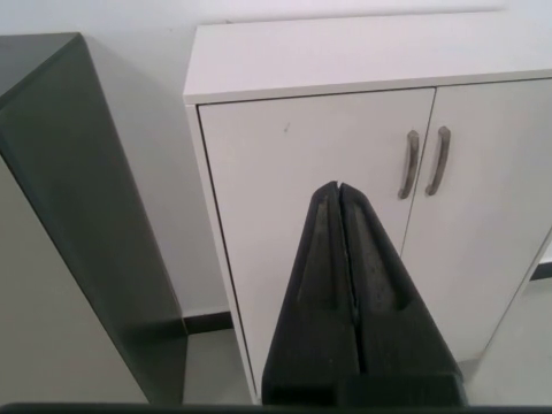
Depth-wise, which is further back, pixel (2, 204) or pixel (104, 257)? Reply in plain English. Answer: Seen from the camera, of pixel (2, 204) and pixel (104, 257) the further one is pixel (104, 257).
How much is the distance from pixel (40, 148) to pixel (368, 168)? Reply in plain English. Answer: Taking depth into account, pixel (40, 148) and pixel (368, 168) are 41.5 centimetres apart.
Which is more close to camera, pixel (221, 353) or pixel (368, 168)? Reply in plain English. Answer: In the depth comparison of pixel (221, 353) and pixel (368, 168), the closer one is pixel (368, 168).
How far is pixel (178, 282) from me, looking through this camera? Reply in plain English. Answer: Along the camera's viewing axis, pixel (178, 282) is 99.1 centimetres out.
